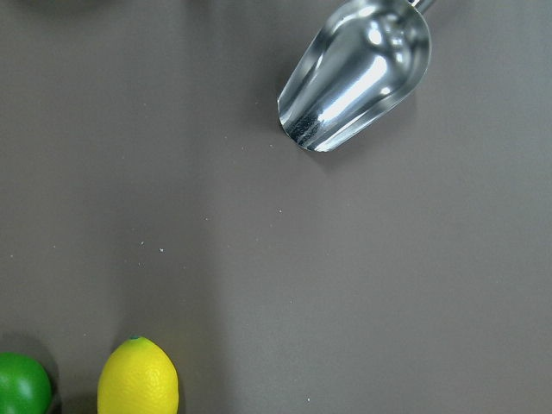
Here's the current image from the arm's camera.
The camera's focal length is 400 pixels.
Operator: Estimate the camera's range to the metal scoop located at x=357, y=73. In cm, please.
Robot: 35.7 cm.
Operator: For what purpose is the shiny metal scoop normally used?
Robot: It is normally used to scoop up and transfer loose items such as grains, powder or ice.
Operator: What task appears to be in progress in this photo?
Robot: No particular task can be determined, as the objects are simply resting on a surface.
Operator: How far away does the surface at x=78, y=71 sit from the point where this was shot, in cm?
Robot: 38.0 cm.
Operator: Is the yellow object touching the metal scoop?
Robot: No, they are apart.
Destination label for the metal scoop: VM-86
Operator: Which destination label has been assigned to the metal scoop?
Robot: VM-86
